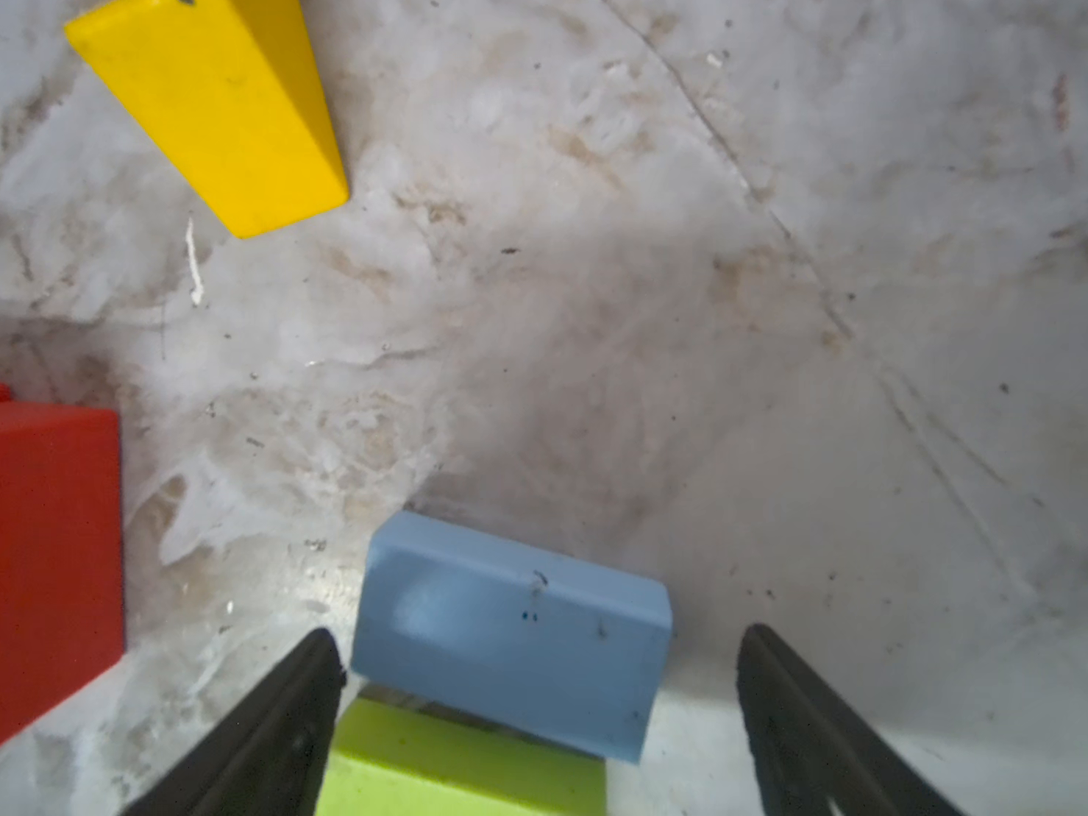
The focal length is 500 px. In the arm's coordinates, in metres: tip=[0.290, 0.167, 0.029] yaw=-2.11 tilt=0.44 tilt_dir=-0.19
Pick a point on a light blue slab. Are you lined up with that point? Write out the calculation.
Light blue slab: at (510, 667)
Spot straight below the gripper: (538, 644)
Gap right in the picture ≈ -0.005 m
Gap up in the picture ≈ -0.005 m
Picture right, in the arm's axes = (cos(yaw), sin(yaw)) = (cos(-2.11), sin(-2.11)) = (-0.513, -0.858)
Picture up, in the arm's axes = (-sin(yaw), cos(yaw)) = (0.858, -0.513)
Move = gap right × picture right + gap up × picture up = -0.005 × (-0.513, -0.858) + (-0.005) × (0.858, -0.513) = (-0.002, 0.007) m
Target = tip + move = (0.290, 0.167) + (-0.002, 0.007) = (0.288, 0.174) m
Length of the move = √((-0.002)² + 0.007²) = 0.007 m
Lined up (within 0.02 m)? 0.007 < 0.02, so yes
